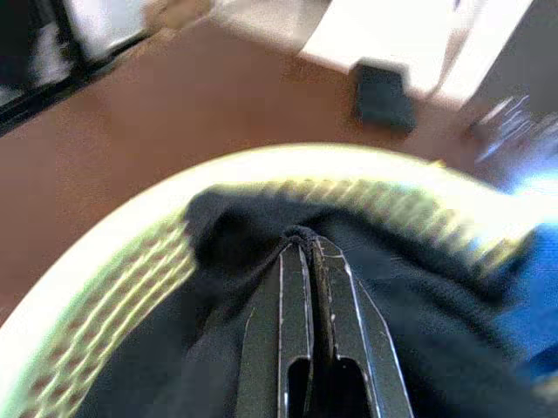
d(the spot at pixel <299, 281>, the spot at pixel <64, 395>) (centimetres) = 12.2
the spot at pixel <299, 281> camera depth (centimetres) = 7.7
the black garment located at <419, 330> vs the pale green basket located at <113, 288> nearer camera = black garment
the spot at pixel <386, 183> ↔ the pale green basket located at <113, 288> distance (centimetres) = 14.0
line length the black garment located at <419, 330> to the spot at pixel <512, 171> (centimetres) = 34.7
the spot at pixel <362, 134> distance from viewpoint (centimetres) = 37.7
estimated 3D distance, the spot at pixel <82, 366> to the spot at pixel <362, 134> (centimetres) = 32.2
